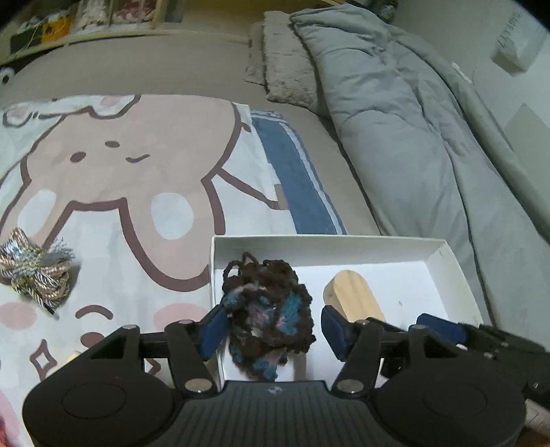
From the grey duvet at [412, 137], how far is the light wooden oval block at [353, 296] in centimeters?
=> 33.9
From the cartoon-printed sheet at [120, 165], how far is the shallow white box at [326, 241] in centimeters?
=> 25.6
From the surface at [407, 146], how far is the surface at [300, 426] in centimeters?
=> 45.2
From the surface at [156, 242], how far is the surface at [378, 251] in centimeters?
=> 24.0
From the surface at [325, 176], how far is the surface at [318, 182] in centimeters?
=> 5.0
